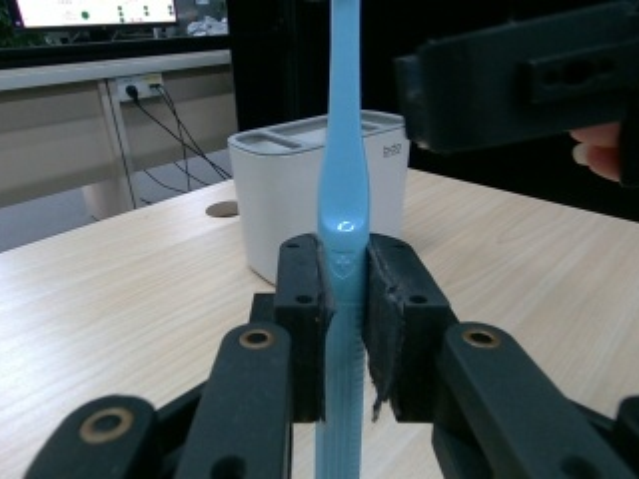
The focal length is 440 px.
> the depth at the point at column 226, row 310 in centimetres? Leave out the unit.
32.6
> I'm checking: the point at column 560, row 228 further than 24 centimeters from the camera? Yes or no?
yes
> depth from camera for the point at column 134, row 274
Answer in centimetres. Leave out the unit.
37.5
> depth of the point at column 352, row 342
Answer in centimetres. Leave out the unit.
9.6
> Am I right that the point at column 442, row 126 is closer to the camera than the point at column 378, row 422, or not? Yes or no?
yes
> The point at column 428, row 112: more than 7 centimeters from the lens or not? Yes or no?
yes
> Checking: how far is the point at column 560, row 228 from the point at column 428, row 112 in centimetres? Leave out the unit.
39.1
